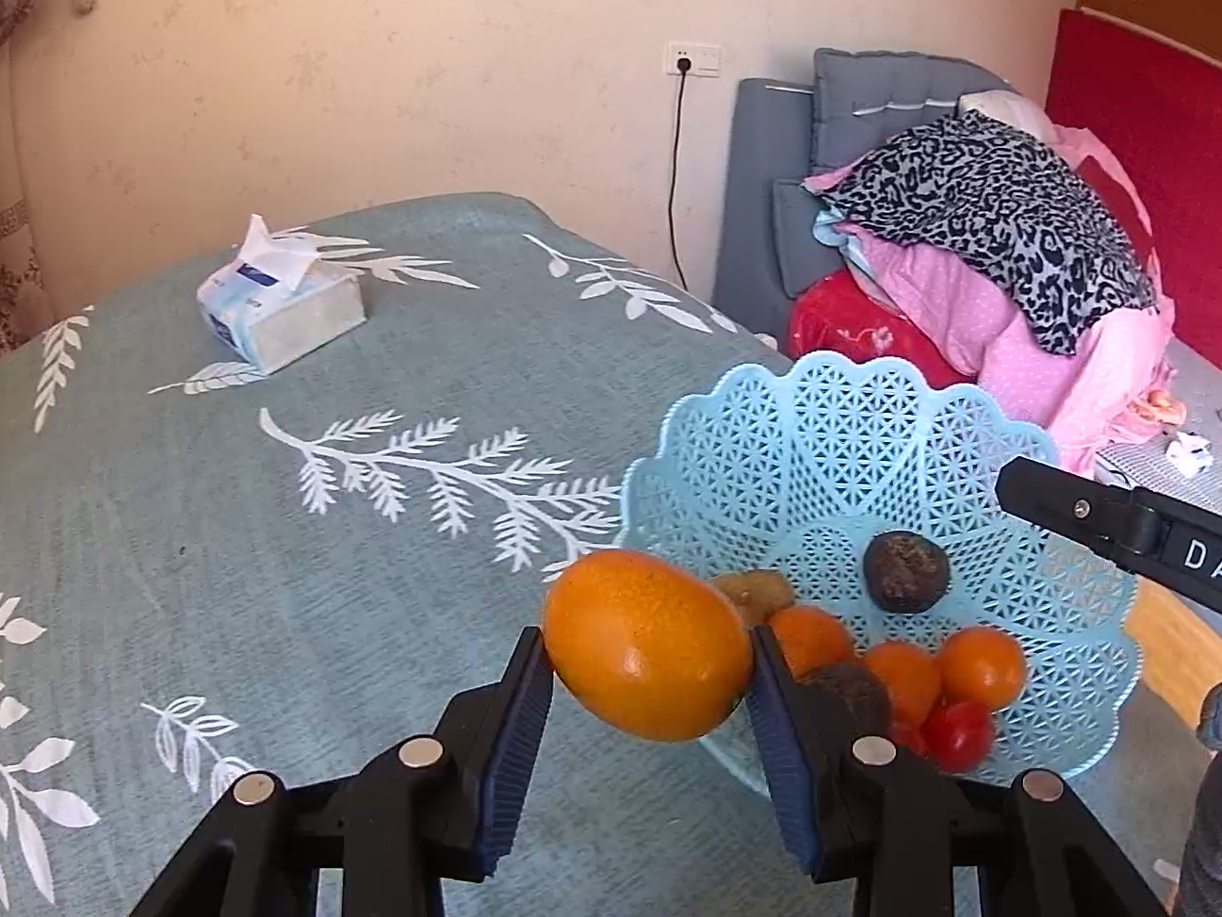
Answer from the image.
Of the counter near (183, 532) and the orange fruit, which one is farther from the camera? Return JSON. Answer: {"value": "counter"}
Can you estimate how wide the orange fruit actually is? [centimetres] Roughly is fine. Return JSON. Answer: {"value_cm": 4}
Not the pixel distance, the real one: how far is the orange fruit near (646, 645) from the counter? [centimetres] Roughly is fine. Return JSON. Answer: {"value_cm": 28}
